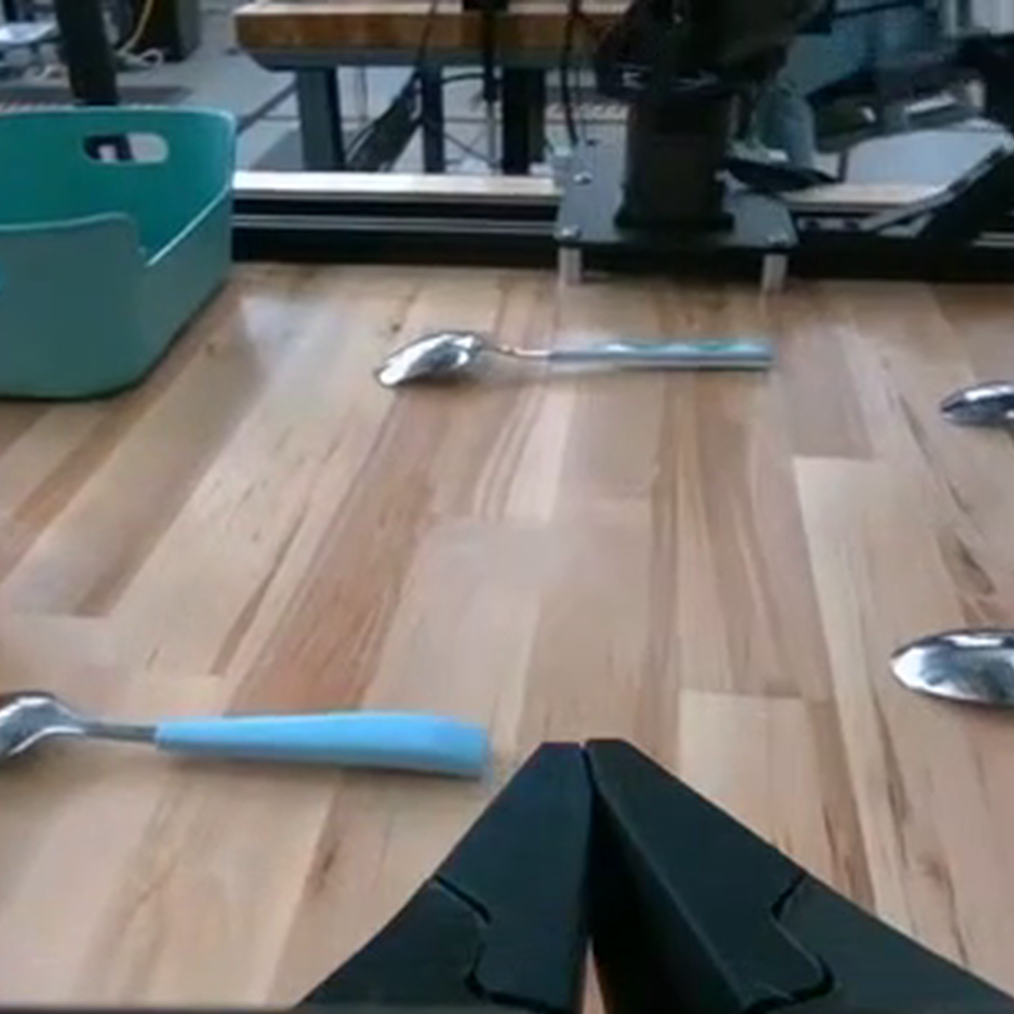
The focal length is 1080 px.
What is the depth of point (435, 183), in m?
0.674
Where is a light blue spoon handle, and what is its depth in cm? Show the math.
Pixel: (336, 740)
Opposite edges: (161, 723), (488, 749)
Size in the image = sqrt((488 - 161)**2 + (749 - 723)**2) = 328 px
Physical size ~ 8.8 cm
Distance from the camera = focal length * physical size / size in the image = 1080 * 8.8 / 328 = 29.0 cm
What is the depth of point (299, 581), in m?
0.352
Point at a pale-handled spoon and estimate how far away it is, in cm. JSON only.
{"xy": [425, 743], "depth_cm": 27.5}
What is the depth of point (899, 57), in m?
0.436
